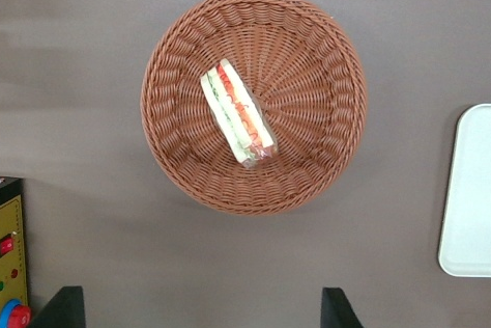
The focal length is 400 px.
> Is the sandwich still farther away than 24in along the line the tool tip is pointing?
No
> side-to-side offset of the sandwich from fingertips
Right 0.6in
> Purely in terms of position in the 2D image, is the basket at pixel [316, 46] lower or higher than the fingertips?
Higher
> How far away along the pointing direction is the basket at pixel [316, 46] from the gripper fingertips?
15.5in
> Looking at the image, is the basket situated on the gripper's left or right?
Right
